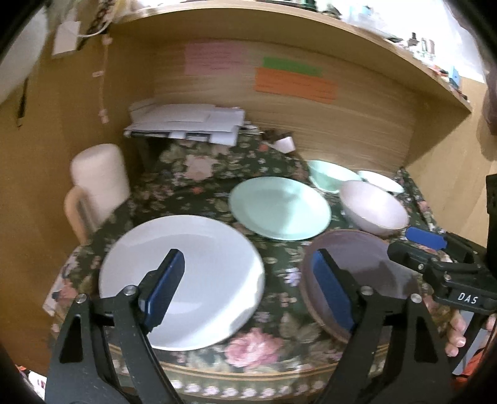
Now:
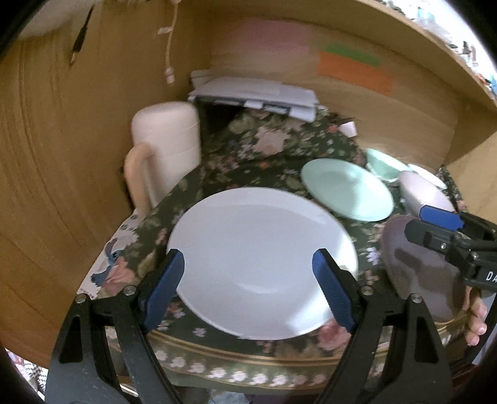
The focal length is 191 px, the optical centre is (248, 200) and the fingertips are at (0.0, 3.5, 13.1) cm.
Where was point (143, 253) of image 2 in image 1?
[82, 276]
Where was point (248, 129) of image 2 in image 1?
[177, 158]
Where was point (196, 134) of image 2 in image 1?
[123, 171]
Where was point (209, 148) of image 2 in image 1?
[145, 178]
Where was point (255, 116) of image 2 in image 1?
[182, 145]
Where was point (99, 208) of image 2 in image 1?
[54, 238]
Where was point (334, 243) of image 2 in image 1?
[247, 267]
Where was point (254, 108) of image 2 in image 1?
[178, 138]
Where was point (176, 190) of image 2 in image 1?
[106, 224]
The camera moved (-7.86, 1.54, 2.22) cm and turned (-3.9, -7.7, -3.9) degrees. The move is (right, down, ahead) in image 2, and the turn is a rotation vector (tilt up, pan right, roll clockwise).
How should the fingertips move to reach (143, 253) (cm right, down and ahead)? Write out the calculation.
Same point in image 1: (82, 276)
Lens distortion: too large to triangulate
Estimated depth ≈ 14.9 cm
Right of the camera ≈ -9.5 cm
Down from the camera ≈ 4.8 cm
Offset = (right, down, depth) - fingertips = (-9.5, 4.8, 14.9) - (0.0, 3.5, 13.1) = (-9.5, 1.3, 1.8) cm
Between the fingers? no
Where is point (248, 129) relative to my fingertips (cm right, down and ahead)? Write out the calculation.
Same point in image 1: (177, 158)
Lens distortion: too large to triangulate
Estimated depth ≈ 31.1 cm
Right of the camera ≈ 0.0 cm
Down from the camera ≈ -12.1 cm
Offset = (right, down, depth) - fingertips = (0.0, -12.1, 31.1) - (0.0, 3.5, 13.1) = (0.0, -15.6, 18.0) cm
Between the fingers? no
